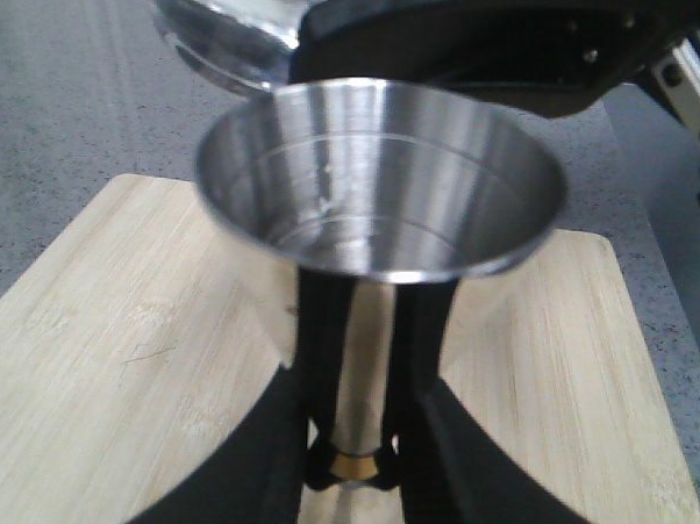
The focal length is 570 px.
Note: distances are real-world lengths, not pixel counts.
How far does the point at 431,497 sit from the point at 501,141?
5.3 centimetres

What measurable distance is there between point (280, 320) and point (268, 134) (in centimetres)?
3.1

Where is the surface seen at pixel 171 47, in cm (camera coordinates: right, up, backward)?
(-3.4, 4.1, -11.0)

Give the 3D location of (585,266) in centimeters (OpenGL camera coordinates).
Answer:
(11.8, -0.2, -28.7)

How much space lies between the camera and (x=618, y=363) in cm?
23.9

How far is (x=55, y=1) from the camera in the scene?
0.616 m

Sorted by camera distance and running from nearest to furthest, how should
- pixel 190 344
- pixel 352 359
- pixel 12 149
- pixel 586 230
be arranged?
pixel 352 359
pixel 190 344
pixel 586 230
pixel 12 149

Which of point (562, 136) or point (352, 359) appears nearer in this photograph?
point (352, 359)

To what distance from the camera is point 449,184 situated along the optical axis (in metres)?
0.090

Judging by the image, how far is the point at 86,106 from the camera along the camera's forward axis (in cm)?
43.2

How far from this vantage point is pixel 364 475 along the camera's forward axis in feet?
0.351

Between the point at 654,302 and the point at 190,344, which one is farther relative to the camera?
the point at 654,302

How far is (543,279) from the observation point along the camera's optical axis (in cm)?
27.7

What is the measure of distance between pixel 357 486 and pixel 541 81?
0.123 m

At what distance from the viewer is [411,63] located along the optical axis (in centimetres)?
10.3

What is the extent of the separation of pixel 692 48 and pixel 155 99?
0.410m

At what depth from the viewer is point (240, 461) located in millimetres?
79

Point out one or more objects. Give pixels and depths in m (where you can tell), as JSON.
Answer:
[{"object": "glass beaker", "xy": [223, 36]}, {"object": "jigger", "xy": [381, 179], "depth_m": 0.094}]
